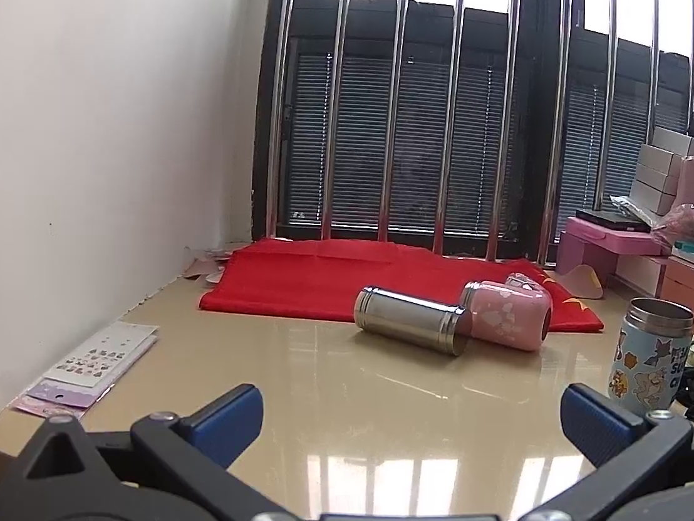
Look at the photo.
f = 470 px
> To pass between the blue cartoon cup at column 652, row 358 and the steel cup at column 412, row 320 without going around either, which side of the steel cup at column 412, row 320 should the fingers skim past, left or right?
(1) right
(2) left
(1) right
> Which image direction, right or left, takes a centred tool toward the blue cartoon cup at column 652, row 358?
(1) right
(2) left
(1) right
